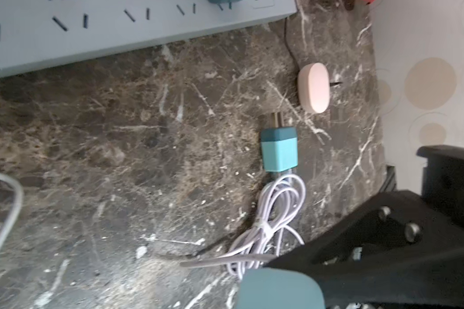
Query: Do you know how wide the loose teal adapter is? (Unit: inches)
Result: 1.7
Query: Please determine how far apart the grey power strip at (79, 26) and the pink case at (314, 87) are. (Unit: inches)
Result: 10.8
